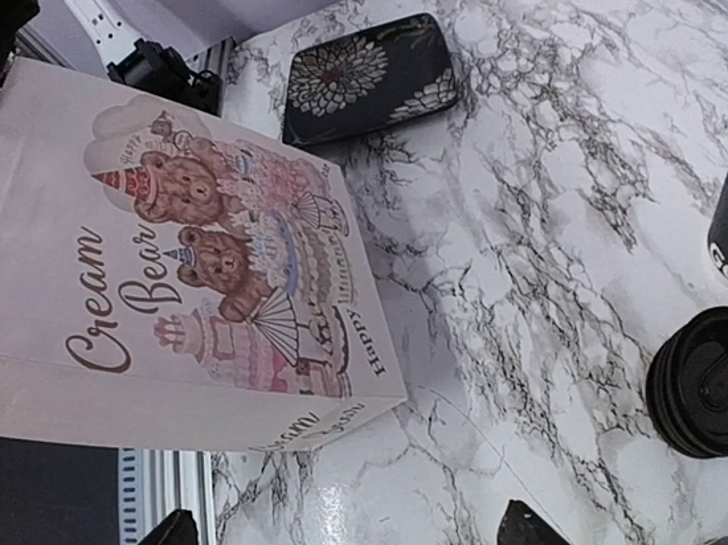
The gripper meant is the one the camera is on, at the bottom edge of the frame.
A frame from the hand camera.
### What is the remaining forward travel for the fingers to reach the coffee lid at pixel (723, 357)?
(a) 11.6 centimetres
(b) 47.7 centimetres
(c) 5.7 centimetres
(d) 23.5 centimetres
a

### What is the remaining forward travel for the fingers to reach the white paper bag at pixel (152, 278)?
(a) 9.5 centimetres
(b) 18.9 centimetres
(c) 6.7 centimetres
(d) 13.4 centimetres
d

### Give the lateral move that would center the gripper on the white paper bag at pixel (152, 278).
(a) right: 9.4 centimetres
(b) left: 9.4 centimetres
b

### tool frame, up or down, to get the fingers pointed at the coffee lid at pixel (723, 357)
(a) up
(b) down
b

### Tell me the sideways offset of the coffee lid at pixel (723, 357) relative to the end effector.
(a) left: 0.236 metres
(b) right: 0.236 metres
b

